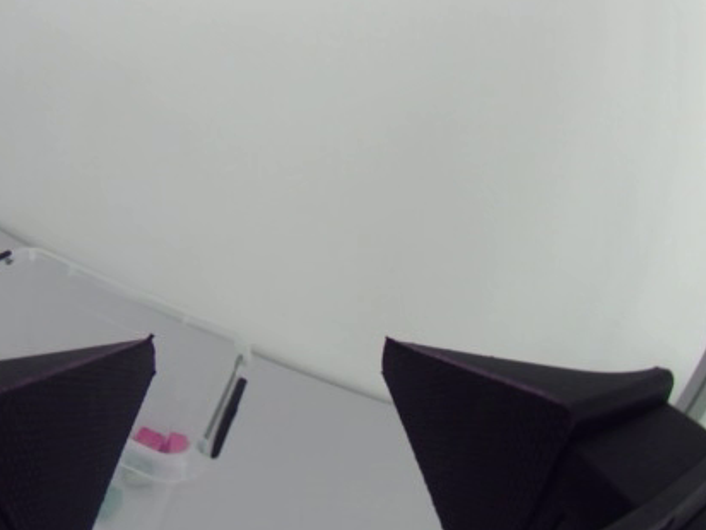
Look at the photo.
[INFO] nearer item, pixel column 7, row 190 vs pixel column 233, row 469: pixel column 233, row 469
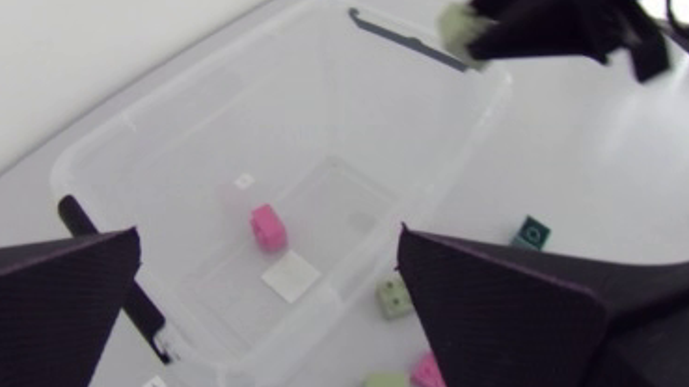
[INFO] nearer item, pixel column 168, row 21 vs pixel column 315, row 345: pixel column 315, row 345
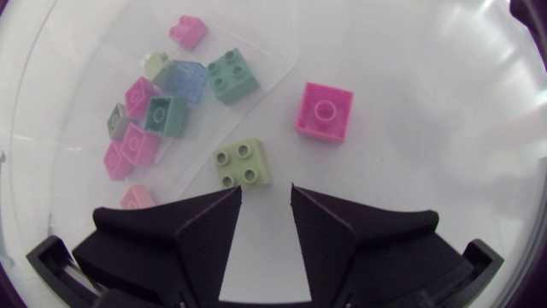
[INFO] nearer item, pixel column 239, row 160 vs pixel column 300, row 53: pixel column 239, row 160
